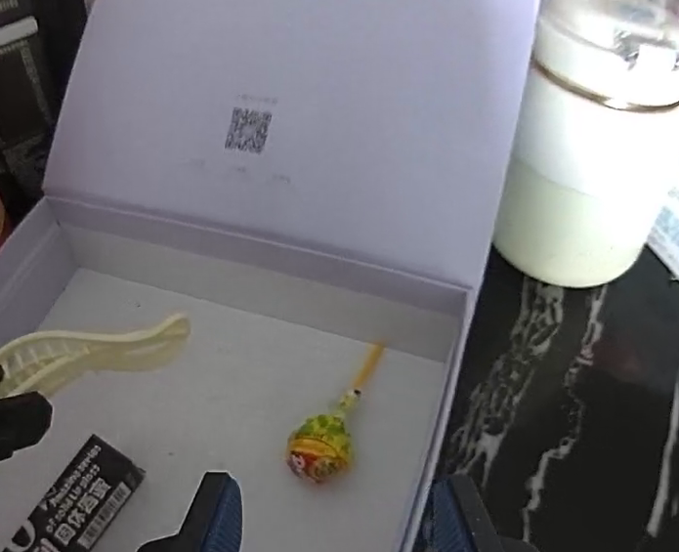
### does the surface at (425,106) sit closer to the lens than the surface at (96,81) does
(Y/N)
Y.

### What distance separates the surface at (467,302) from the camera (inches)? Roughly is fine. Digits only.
9

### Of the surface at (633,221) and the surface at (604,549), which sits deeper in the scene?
surface at (633,221)

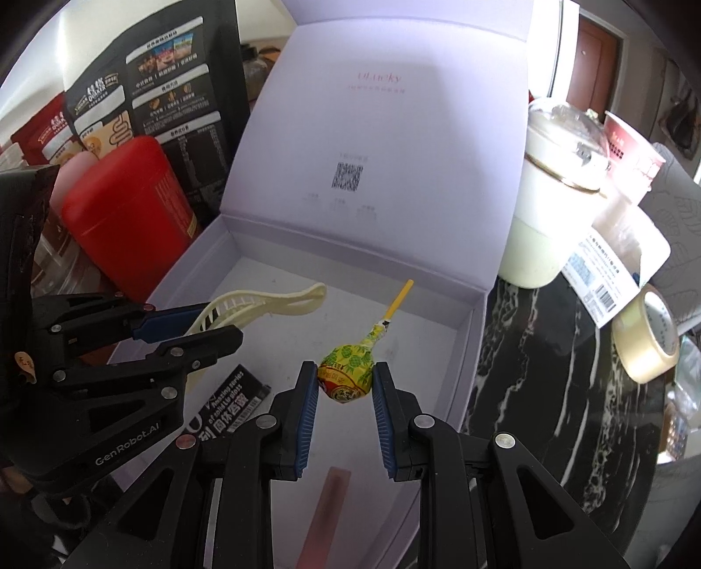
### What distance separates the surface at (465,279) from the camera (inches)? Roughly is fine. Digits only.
6

